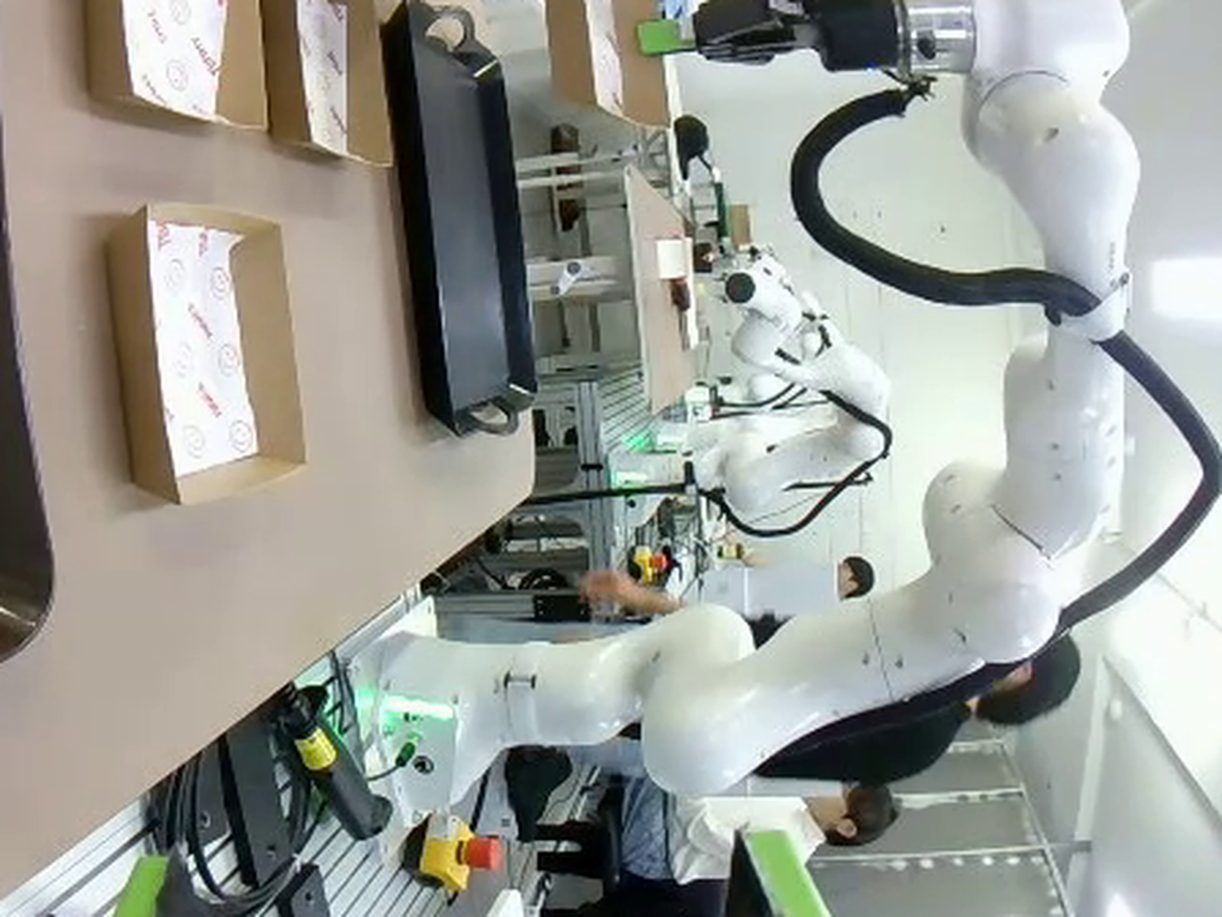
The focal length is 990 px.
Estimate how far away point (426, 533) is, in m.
0.818
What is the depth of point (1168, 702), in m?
2.920
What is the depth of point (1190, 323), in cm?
262.7
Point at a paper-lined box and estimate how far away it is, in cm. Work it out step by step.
Pixel: (200, 274)
Endpoints: (189, 207), (223, 494)
Size in the image = sqrt((223 - 189)^2 + (494 - 207)^2) = 289 px
Real size ≈ 15.8 cm
Distance = focal length * real size / size in the image = 990 * 15.8 / 289 = 54.1 cm
